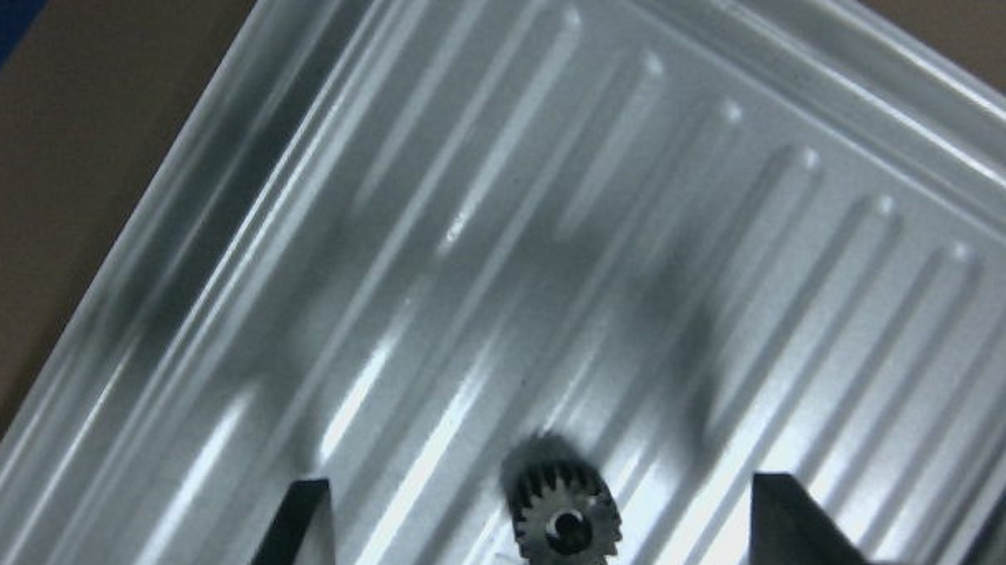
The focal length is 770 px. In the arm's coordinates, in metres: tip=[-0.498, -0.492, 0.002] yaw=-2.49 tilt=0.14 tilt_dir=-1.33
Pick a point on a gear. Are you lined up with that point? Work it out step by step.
Gear: pixel (567, 521)
Where the gripper would land: (537, 501)
Error right in the image ≈ 0.007 m
Error up in the image ≈ -0.005 m
Image right, in the arm's axes = (cos(yaw), sin(yaw)) = (cos(-2.49), sin(-2.49)) = (-0.795, -0.606)
Image up, in the arm's axes = (-sin(yaw), cos(yaw)) = (0.606, -0.795)
Move = error right · image right + error up · image up = 0.007 · (-0.795, -0.606) + (-0.005) · (0.606, -0.795) = (-0.009, 0.000) m
Goal = tip + move = (-0.498, -0.492) + (-0.009, 0.000) = (-0.507, -0.492) m
Distance to move = √((-0.009)² + 0.000²) = 0.009 m
Lined up (within 0.02 m)? 0.009 < 0.02, so yes
